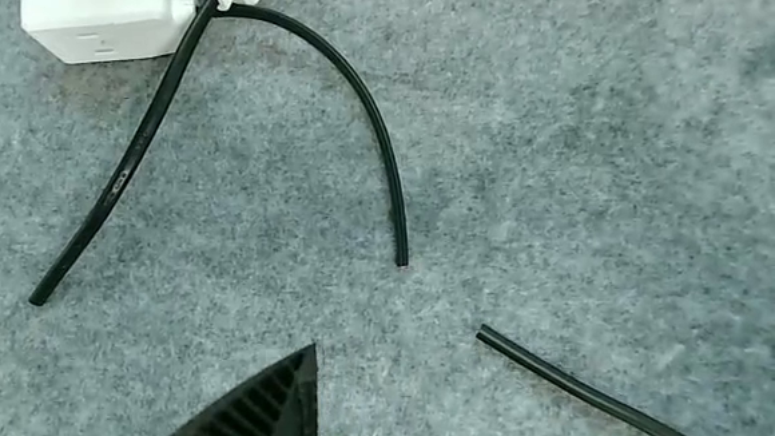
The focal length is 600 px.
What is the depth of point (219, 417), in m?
0.106
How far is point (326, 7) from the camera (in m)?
0.210
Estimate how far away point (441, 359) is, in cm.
19.1
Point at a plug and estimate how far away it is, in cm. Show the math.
Location: (114, 11)
Opposite edges: (22, 14), (194, 1)
Size in pixels = sqrt((194 - 22)^2 + (14 - 1)^2) = 172 px
Actual size: about 5.5 cm
Depth = focal length * actual size / size in pixels = 600 * 5.5 / 172 = 19.2 cm
